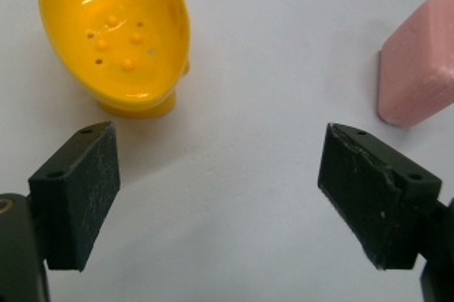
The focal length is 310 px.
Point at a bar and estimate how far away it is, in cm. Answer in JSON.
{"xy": [429, 60], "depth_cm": 18.3}
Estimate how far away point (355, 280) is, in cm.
17.1
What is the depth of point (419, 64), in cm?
18.8
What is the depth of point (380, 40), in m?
0.258
